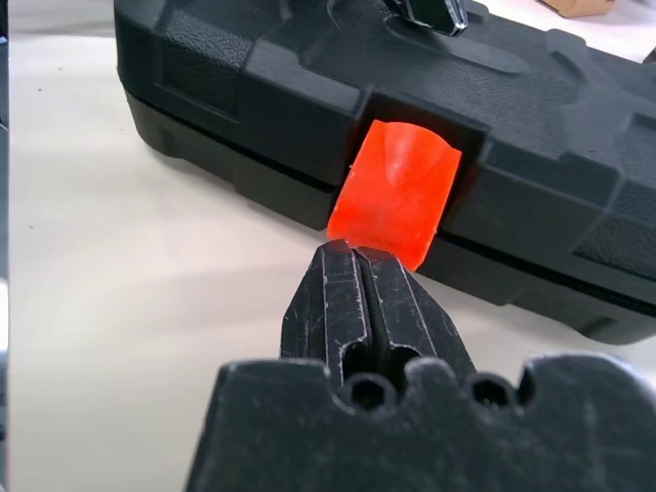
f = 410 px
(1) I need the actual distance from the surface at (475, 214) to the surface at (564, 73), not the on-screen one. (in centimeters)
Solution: Estimated: 8.0 cm.
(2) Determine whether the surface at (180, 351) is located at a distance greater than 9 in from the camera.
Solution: no
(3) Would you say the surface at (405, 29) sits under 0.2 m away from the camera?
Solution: yes
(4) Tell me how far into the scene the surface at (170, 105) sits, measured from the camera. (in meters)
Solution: Roughly 0.144 m from the viewpoint.
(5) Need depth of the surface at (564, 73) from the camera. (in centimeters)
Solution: I'd estimate 15.8 cm.
